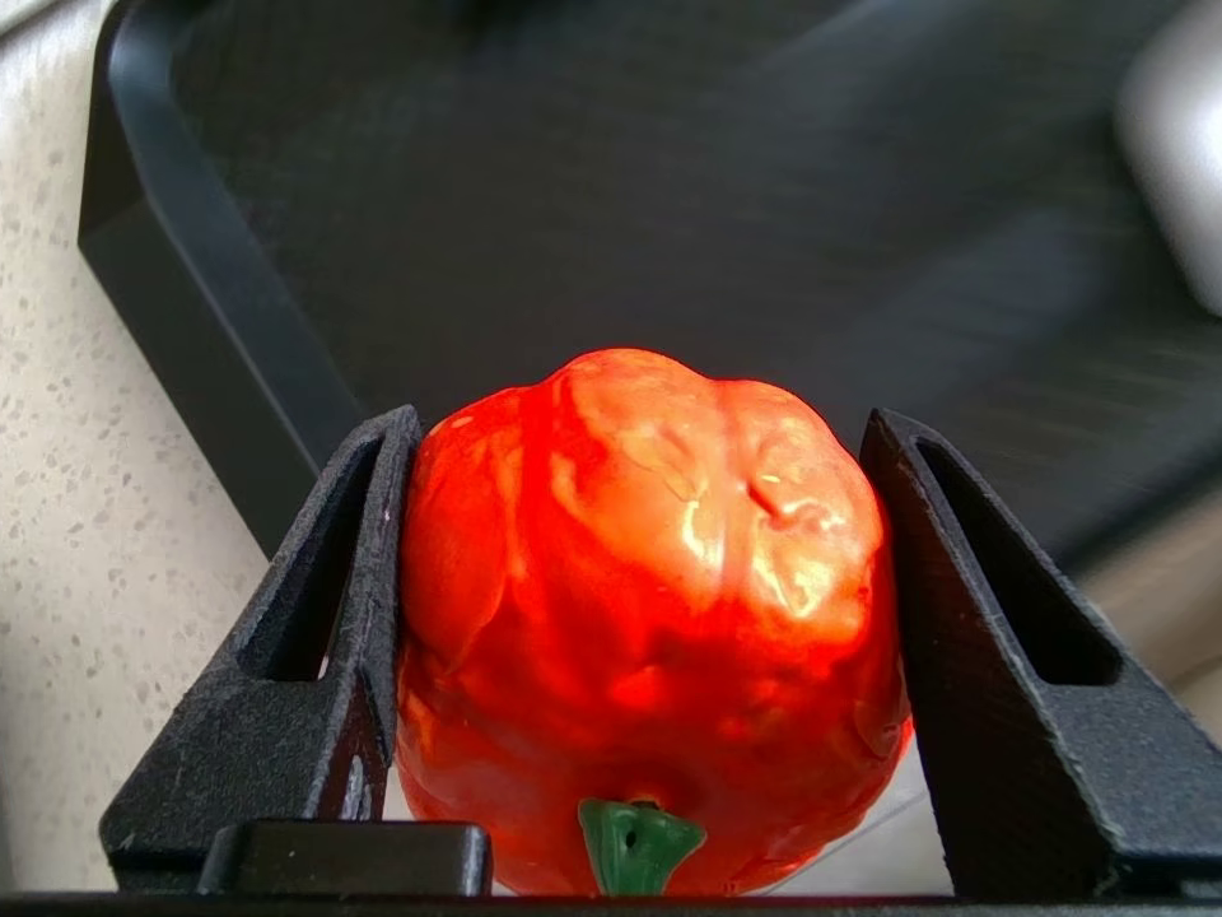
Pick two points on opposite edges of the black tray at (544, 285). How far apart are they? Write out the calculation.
Real size ≈ 31.8 cm
Endpoints: (105, 285), (1184, 285)
Size in pixels = 1184 − 105 = 1079 px
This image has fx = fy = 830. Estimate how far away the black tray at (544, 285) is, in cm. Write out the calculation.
Distance = focal length × real size / size in pixels = 830 × 31.8 / 1079 = 24.5 cm
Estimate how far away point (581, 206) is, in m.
0.251
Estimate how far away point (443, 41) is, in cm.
25.5
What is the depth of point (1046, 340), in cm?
24.5
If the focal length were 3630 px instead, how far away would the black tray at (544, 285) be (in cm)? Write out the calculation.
Distance = focal length × real size / size in pixels = 3630 × 31.8 / 1079 = 107.0 cm
